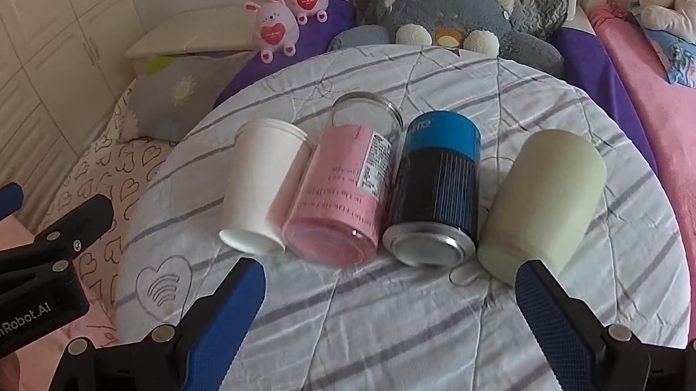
The pink label at 349,170 has a width of 0.058 m.
The segment joining the white cup at 272,151 and the blue can at 432,213 has a length of 0.129 m.
The actual length of the blue can at 432,213 is close to 0.121 m.
To grasp the blue can at 432,213, the gripper must open about 0.059 m.
The distance from the camera to the pink label at 349,170 is 0.232 m.
